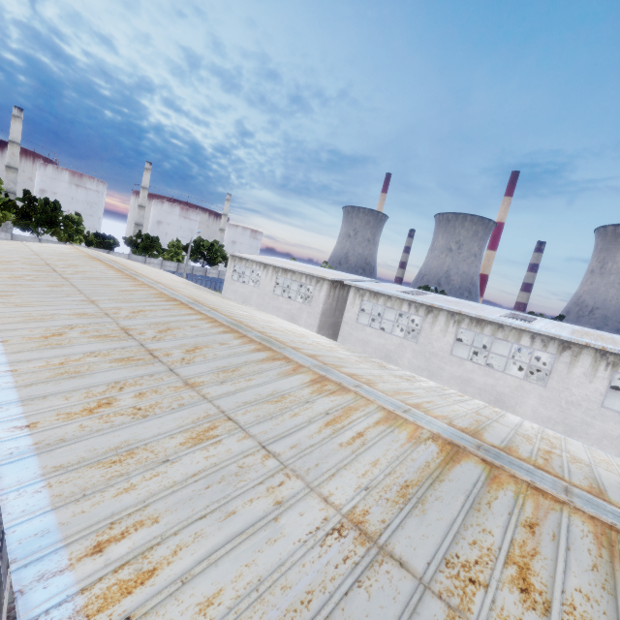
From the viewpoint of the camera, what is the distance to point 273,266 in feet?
112

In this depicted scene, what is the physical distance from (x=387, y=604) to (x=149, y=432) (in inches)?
160

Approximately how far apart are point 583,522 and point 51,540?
23.0 ft

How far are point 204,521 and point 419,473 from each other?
3.42m

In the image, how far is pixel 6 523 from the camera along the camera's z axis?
3.35m

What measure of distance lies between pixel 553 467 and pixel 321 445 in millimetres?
4970

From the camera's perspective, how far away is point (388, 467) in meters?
5.18

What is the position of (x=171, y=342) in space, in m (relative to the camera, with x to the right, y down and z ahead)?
(-3.99, 0.94, 8.95)

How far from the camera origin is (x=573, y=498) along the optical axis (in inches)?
203

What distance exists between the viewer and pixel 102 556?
318cm

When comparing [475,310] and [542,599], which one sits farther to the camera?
[475,310]

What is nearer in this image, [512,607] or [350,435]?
[512,607]

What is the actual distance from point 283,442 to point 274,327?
8922mm

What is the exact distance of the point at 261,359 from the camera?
28.6ft

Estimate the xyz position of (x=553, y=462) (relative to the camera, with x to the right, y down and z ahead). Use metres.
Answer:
(5.29, 3.31, 6.73)

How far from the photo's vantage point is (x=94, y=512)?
3.62 metres

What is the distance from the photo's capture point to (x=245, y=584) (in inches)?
123

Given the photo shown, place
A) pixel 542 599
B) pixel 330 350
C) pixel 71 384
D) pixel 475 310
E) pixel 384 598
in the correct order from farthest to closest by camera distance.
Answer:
pixel 475 310 > pixel 330 350 > pixel 71 384 > pixel 542 599 > pixel 384 598

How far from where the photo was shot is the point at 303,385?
25.0 ft

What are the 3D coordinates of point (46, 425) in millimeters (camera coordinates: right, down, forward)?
(-4146, 1825, 4887)

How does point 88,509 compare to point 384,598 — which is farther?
point 88,509

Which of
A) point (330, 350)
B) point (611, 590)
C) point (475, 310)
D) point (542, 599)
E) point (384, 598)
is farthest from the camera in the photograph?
point (475, 310)

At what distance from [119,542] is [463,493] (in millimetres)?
4726
